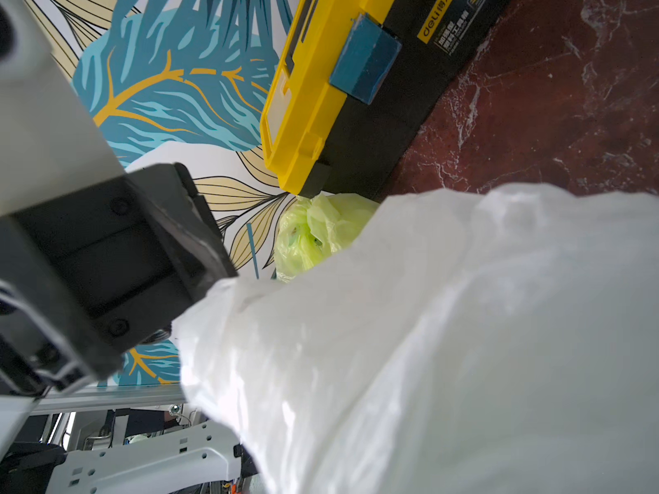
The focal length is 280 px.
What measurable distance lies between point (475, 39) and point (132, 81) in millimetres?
486

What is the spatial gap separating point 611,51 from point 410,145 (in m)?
0.213

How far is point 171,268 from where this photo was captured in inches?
5.58

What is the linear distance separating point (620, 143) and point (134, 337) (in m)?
0.339

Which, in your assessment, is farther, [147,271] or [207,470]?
[207,470]

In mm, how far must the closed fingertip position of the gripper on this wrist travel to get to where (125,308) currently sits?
101

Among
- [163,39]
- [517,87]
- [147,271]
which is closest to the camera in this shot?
[147,271]

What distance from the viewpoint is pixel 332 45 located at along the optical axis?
0.286 metres

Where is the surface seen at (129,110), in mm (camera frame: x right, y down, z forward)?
(-316, -201, 440)

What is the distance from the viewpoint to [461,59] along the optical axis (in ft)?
1.088

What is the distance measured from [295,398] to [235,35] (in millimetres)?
542

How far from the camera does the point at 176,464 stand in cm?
33.5

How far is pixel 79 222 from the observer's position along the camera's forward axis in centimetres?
11.5

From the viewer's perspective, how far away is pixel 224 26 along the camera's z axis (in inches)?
17.38

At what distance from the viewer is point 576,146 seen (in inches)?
9.06

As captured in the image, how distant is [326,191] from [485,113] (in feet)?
0.707

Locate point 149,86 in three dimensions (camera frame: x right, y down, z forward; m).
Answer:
(-0.283, -0.235, 0.437)

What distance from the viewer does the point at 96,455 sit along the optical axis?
330mm

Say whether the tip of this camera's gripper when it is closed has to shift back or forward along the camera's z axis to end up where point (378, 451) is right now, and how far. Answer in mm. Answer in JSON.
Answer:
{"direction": "back", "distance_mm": 33}

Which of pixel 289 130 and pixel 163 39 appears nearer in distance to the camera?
pixel 289 130

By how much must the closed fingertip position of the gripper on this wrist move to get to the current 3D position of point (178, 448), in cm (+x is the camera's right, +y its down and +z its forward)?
(-18.9, 18.2, 25.3)

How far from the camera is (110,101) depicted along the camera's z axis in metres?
0.426

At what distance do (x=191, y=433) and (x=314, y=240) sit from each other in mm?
283

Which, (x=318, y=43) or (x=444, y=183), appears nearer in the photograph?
(x=318, y=43)

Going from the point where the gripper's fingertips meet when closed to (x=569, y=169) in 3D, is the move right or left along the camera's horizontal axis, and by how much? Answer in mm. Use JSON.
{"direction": "right", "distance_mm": 203}

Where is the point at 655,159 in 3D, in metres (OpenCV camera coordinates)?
(0.228, -0.057, 0.190)

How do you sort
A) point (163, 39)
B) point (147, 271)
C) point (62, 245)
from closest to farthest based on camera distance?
1. point (62, 245)
2. point (147, 271)
3. point (163, 39)
